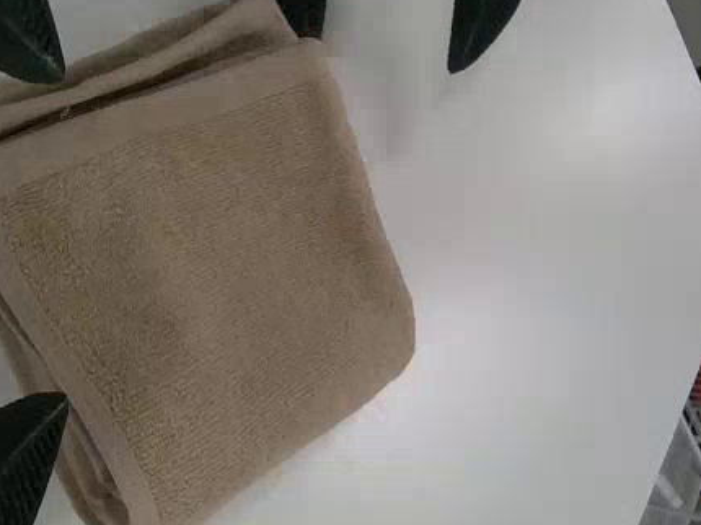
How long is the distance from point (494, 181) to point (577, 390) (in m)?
0.179

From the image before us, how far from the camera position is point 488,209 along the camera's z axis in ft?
1.513

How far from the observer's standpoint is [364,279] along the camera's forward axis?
0.334 m

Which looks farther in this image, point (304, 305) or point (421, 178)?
point (421, 178)

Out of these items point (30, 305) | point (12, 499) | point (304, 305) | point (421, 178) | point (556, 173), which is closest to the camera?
point (12, 499)

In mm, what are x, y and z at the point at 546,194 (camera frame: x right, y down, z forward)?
(153, -53, 508)

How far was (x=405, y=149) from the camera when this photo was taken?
16.25 inches

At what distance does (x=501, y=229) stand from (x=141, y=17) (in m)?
0.284

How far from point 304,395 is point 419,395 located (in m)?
0.121

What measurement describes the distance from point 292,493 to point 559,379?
0.248 m

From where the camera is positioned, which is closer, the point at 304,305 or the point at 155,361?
the point at 155,361

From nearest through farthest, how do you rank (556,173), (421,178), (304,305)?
(304,305) < (421,178) < (556,173)

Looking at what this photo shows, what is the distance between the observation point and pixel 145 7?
30.5 centimetres

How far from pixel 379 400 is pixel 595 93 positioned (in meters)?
0.355

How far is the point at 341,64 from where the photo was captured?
384 mm

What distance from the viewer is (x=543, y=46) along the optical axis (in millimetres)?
523

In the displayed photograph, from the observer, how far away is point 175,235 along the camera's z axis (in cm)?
27.4

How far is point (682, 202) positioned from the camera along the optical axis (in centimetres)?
65.5

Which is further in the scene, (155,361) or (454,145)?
(454,145)

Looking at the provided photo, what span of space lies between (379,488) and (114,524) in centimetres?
17.1

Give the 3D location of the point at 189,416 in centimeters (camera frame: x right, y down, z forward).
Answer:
(-6.7, 6.4, 26.6)

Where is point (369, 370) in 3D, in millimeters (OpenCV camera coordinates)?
(9, 55, 332)

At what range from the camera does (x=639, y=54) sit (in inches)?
24.69
